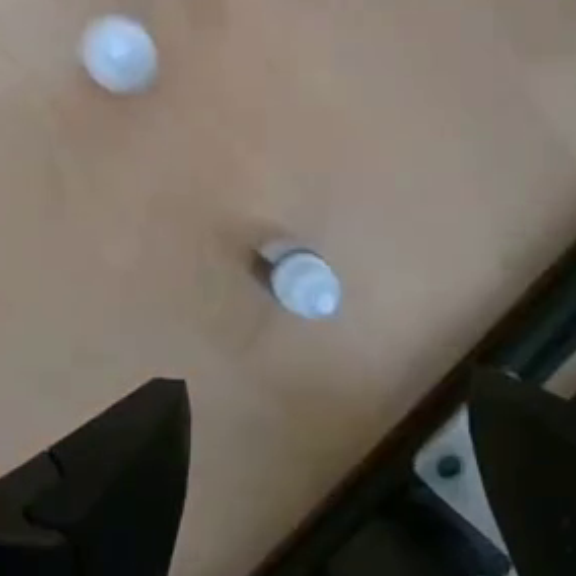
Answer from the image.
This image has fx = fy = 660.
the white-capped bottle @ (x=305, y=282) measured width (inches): 0.8
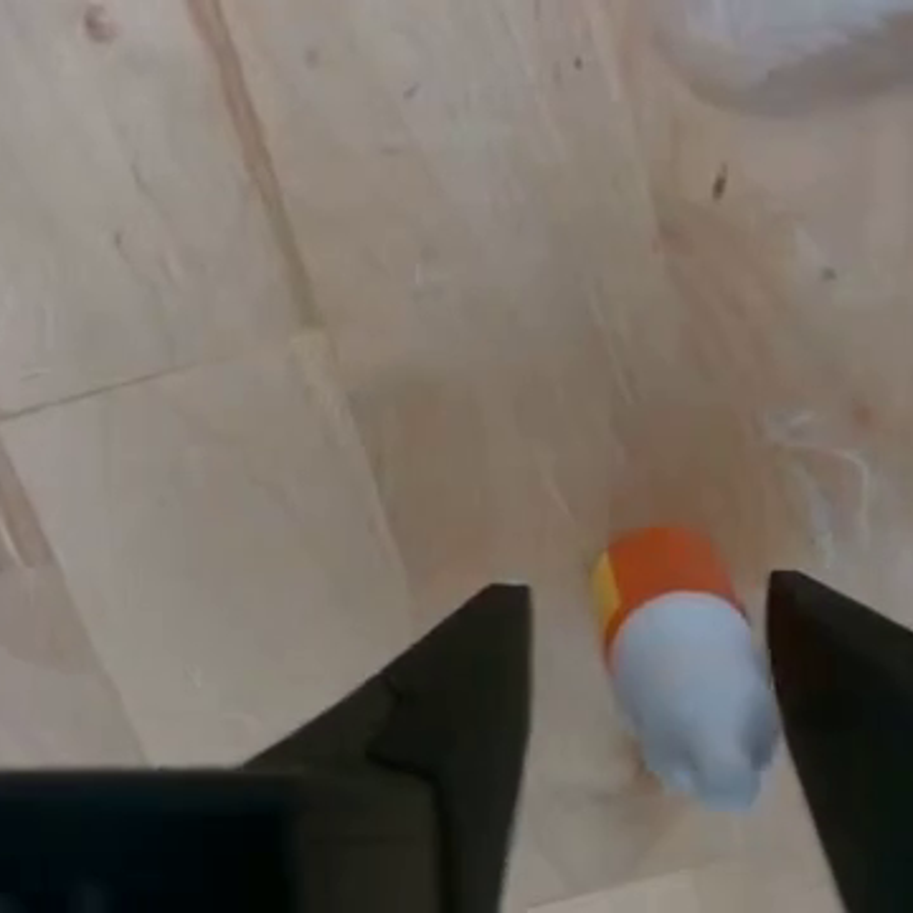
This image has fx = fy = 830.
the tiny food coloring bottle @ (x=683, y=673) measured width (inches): 0.7
